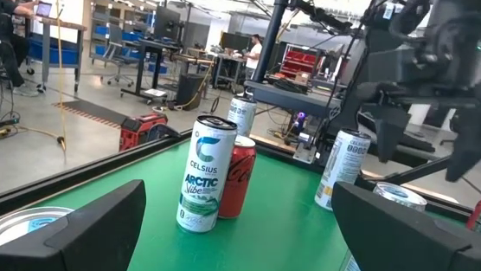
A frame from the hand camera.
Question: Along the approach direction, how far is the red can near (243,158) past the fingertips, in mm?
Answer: Approx. 272 mm.

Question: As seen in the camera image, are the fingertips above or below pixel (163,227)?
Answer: Above.

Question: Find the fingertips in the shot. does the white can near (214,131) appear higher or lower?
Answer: Higher.

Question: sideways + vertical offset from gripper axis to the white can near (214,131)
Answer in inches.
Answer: 0.4 in left, 1.7 in down.

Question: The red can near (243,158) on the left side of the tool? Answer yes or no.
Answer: No.

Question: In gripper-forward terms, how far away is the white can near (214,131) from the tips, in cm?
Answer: Approx. 22.2 cm.

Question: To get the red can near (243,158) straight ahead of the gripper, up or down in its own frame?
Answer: Down.

